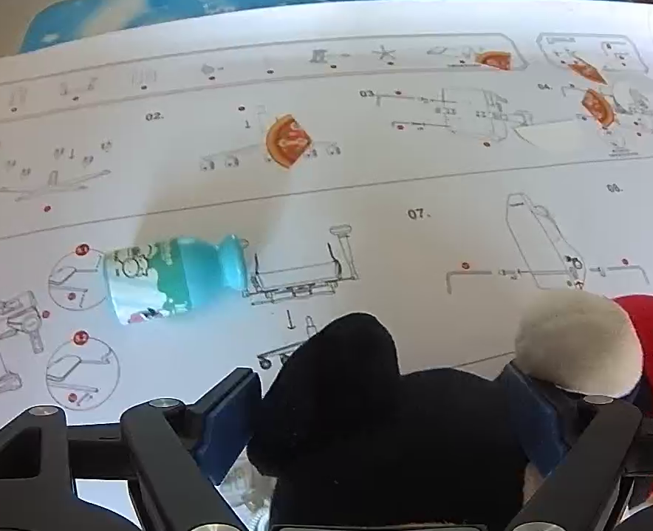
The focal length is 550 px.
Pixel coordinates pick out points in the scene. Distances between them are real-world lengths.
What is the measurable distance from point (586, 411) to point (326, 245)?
18.8 cm

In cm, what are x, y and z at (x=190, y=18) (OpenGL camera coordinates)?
(-10.8, 18.8, -38.8)

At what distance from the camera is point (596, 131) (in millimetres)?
343

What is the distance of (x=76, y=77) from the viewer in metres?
0.34

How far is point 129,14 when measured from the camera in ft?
1.27

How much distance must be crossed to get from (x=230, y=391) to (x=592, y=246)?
23.4 cm

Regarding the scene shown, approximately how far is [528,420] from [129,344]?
0.18 m

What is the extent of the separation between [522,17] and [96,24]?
344mm

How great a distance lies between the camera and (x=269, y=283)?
0.26 metres

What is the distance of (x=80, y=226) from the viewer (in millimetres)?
268

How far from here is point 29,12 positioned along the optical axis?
4.109 ft

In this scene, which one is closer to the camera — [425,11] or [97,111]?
[97,111]

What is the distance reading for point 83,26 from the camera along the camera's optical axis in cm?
37.8

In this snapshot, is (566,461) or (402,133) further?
(402,133)

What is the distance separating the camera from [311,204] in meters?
0.29

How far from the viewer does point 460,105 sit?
34.3 cm

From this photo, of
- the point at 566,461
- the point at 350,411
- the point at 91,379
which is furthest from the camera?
the point at 91,379

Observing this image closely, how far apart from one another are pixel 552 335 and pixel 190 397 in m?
0.15

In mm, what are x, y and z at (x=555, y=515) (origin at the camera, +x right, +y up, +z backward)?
(30, -34, -63)

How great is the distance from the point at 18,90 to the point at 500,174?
1.065 ft

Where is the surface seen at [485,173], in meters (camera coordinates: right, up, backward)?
(0.092, 0.054, -0.309)

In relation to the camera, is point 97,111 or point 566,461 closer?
point 566,461

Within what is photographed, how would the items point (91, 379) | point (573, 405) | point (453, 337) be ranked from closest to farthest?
point (573, 405) → point (91, 379) → point (453, 337)
